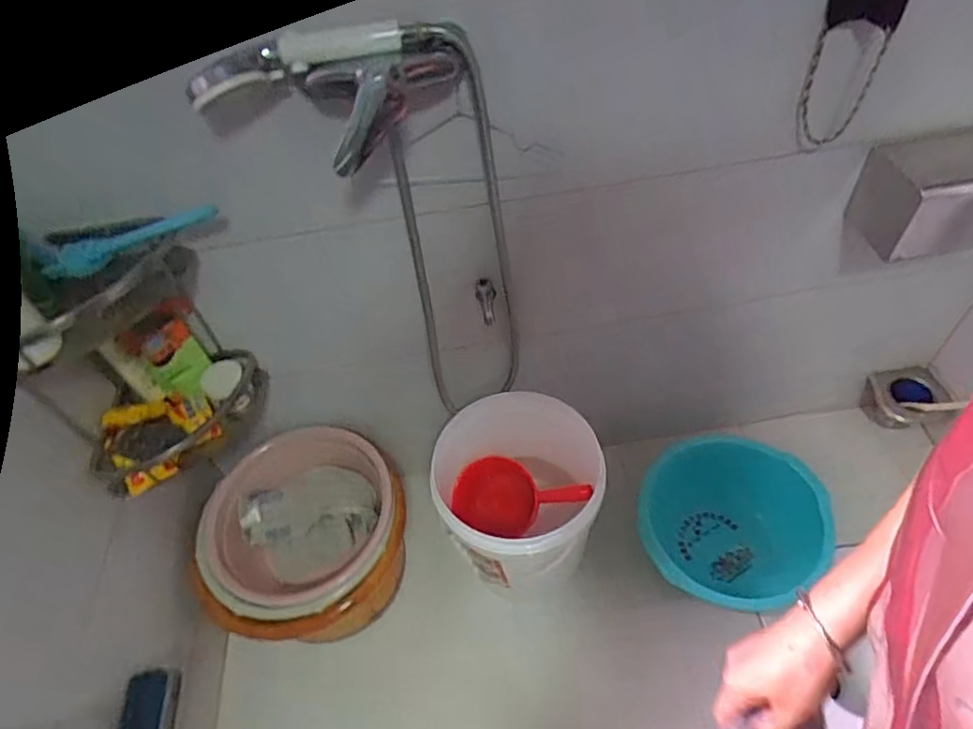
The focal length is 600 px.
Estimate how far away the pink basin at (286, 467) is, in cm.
111.8
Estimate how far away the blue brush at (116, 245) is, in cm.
79.8
